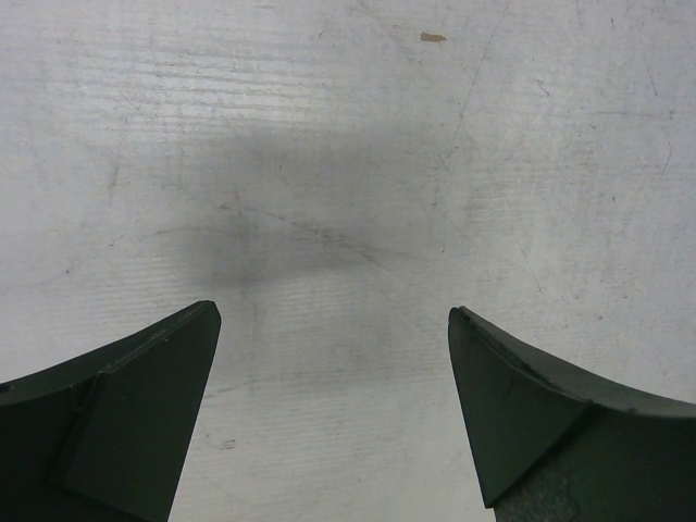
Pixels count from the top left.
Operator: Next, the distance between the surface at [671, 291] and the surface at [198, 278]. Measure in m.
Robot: Straight line: 0.288 m.
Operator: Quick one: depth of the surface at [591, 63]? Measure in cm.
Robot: Somewhere near 21.7 cm.
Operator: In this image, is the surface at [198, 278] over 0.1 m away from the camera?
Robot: Yes.
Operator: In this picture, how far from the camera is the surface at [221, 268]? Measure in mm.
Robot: 206 mm from the camera.
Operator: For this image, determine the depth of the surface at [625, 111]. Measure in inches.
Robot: It's about 9.0 in away.
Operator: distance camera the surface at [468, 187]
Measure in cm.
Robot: Roughly 22.1 cm from the viewpoint.
